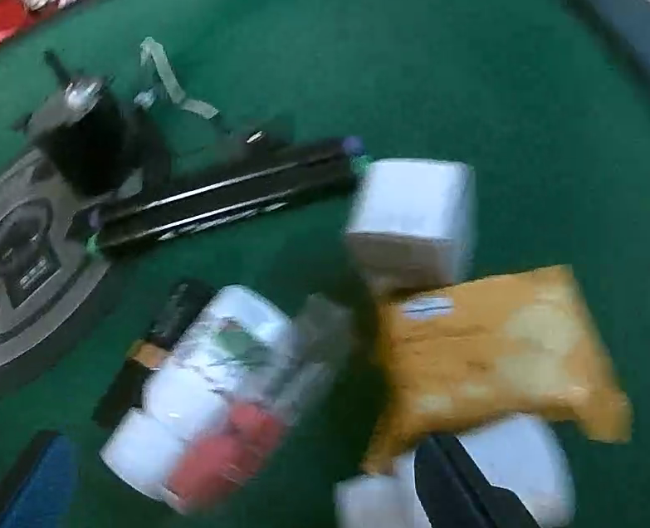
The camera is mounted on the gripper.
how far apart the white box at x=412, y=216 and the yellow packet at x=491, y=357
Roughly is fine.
Straight line: 0.05m.
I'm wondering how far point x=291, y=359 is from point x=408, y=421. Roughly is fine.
0.05m
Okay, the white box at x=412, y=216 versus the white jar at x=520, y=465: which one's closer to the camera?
Looks like the white jar.
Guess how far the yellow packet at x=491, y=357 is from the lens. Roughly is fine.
Roughly 0.14m from the viewpoint.
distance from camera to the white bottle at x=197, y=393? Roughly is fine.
The camera is 0.16m from the white bottle at x=197, y=393.
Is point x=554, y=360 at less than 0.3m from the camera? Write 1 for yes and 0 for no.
1
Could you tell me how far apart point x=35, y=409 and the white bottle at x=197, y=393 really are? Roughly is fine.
Straight line: 0.11m.
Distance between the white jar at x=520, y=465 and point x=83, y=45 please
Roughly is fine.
About 0.52m apart.
